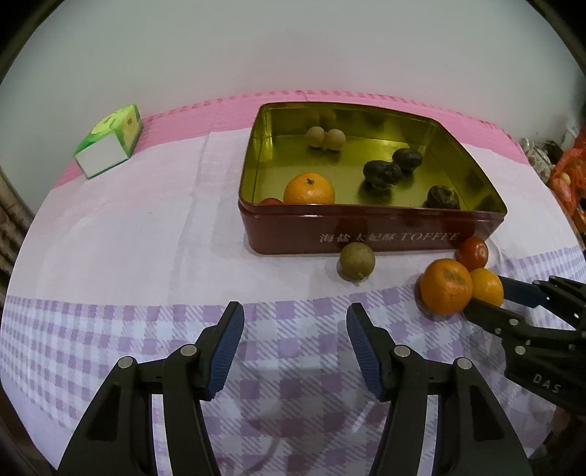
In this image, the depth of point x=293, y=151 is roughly 247 millimetres.
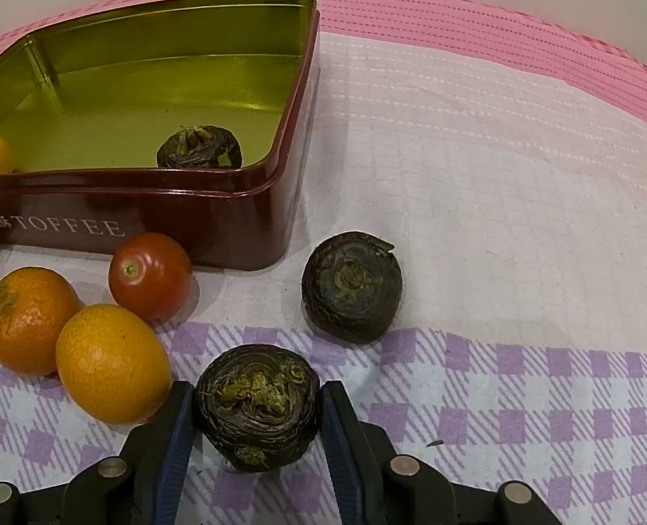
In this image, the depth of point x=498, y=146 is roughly 210 millimetres.
